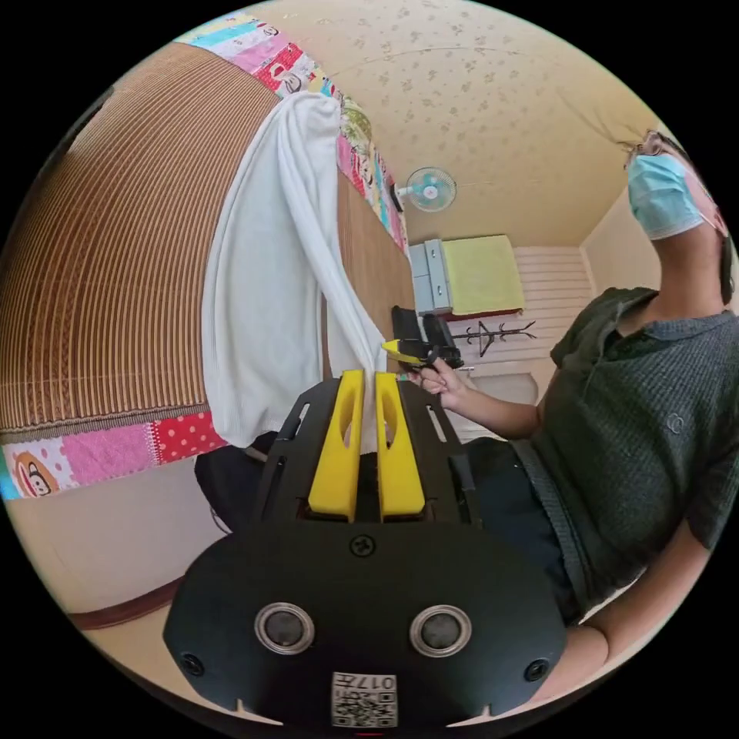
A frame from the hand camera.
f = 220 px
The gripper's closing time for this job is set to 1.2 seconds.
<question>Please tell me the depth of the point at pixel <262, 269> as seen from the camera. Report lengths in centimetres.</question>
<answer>31.7 cm</answer>
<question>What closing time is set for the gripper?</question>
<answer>The gripper's closing time is set to 1.2 seconds.</answer>
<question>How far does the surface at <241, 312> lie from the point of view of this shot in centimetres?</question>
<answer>29.2 cm</answer>
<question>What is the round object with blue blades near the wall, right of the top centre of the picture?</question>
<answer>An electric fan</answer>
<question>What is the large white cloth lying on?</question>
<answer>The white cloth is lying on a brown striped mat.</answer>
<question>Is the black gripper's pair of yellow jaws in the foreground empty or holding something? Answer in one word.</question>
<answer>Holding</answer>
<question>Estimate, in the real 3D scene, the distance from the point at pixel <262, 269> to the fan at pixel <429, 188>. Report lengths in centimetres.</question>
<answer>157.8 cm</answer>
